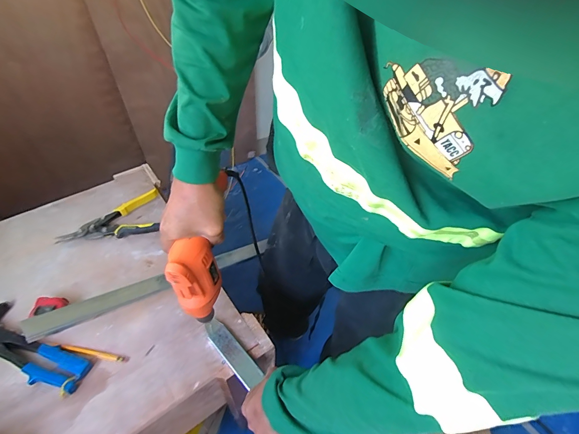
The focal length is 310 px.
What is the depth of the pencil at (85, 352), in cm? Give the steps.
Edges: (52, 344), (127, 361)
Real span across the view ≈ 14.2 cm
Span in the image = √((127 - 52)² + (361 - 344)²) = 77 px
Depth = focal length × real span / span in the image = 310 × 14.2 / 77 = 57.2 cm
